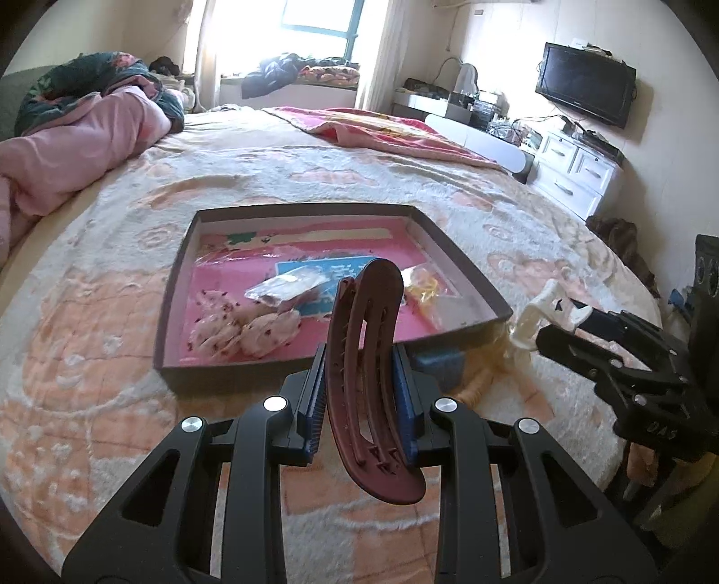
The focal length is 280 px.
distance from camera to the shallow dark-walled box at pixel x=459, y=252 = 31 centimeters
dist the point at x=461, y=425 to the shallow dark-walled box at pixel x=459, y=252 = 27 centimeters
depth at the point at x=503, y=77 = 165 centimeters
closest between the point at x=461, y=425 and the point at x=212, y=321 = The point at x=461, y=425
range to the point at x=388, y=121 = 130 centimeters
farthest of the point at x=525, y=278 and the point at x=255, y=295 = The point at x=525, y=278
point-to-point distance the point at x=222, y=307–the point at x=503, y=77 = 271 centimeters
